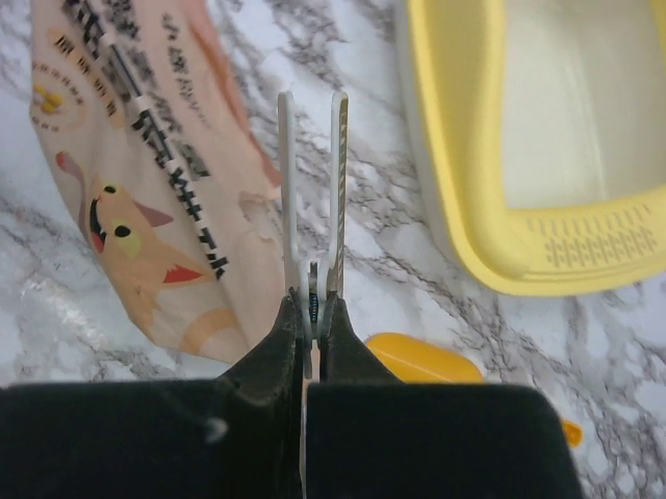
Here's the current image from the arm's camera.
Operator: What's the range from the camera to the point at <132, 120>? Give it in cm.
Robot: I'd say 20.1 centimeters.
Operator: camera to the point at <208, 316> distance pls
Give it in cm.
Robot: Its depth is about 23.8 centimeters.
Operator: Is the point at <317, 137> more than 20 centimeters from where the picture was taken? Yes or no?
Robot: yes
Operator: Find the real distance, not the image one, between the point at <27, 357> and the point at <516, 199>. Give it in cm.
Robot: Just about 46.8 centimeters.
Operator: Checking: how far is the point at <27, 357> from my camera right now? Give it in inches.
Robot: That's 12.2 inches.
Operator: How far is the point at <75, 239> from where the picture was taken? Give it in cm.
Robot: 32.7 centimeters from the camera.
